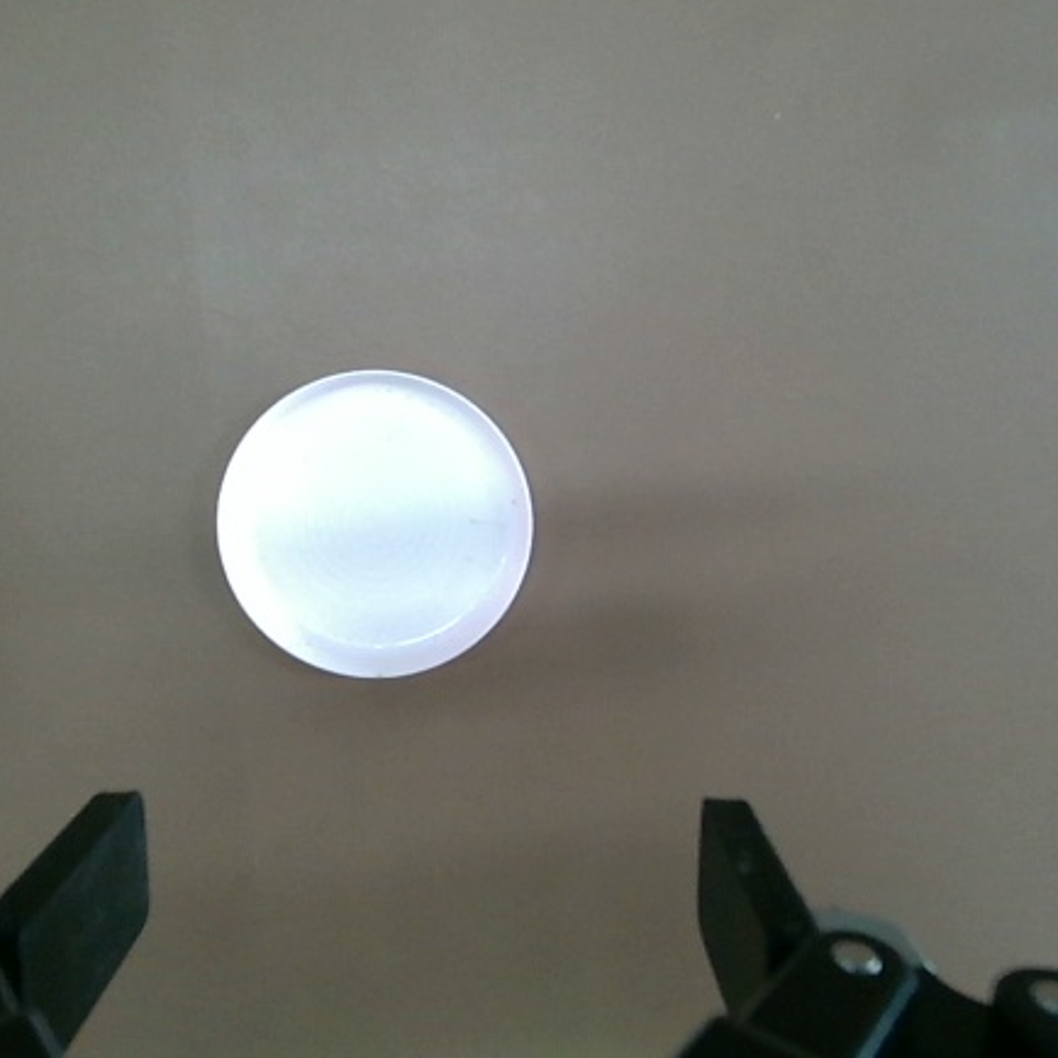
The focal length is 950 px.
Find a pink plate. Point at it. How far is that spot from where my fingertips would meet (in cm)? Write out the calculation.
Where the fingertips would meet: pixel (433, 820), depth ≈ 16.4 cm
Pink plate: pixel (376, 520), depth ≈ 57.5 cm
Forward = object depth − fingertip depth = 57.5 − 16.4 = 41.1 cm
Right of the fingertips ≈ -6.2 cm
Down from the fingertips ≈ -3.3 cm
Total distance = √(forward² + right² + down²) = √(41.1² + (-6.2)² + (-3.3)²) = 41.7 cm
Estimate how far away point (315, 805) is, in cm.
59.8
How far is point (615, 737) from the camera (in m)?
0.605
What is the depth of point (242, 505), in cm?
56.1
